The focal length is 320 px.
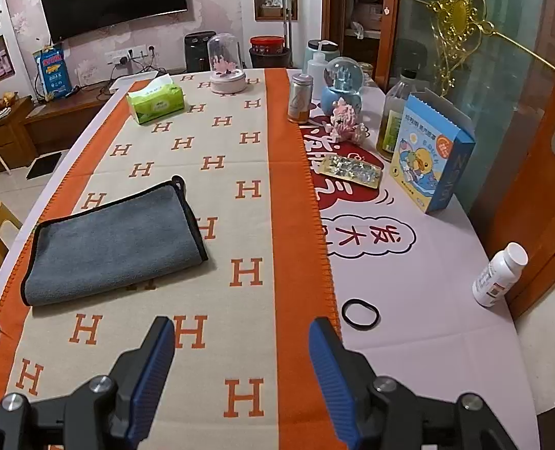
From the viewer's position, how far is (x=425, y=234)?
49.1 centimetres

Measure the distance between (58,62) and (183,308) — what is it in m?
2.509

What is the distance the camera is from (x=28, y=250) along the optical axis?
43.6cm

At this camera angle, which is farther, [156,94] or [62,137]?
[62,137]

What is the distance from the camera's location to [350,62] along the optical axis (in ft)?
2.150

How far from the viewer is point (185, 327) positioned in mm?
368

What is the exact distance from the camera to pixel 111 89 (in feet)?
5.866

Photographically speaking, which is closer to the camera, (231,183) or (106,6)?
(231,183)

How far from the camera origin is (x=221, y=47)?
2.448 ft

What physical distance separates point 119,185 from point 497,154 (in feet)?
2.437

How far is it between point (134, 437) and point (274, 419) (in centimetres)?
28.3

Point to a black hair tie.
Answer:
(360,314)

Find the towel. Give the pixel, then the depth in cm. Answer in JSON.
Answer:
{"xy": [115, 248], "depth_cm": 43.4}

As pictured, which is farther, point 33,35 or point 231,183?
point 33,35

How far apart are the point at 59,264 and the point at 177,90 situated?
53.5 centimetres

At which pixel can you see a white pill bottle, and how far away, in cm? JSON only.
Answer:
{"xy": [499, 274], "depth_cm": 35.1}

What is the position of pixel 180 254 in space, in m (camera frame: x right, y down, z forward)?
(-0.133, 0.041, 0.414)

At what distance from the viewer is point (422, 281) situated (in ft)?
1.401

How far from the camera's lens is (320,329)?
114 millimetres

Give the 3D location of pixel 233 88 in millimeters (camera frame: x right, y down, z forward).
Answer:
(-118, -392, 828)
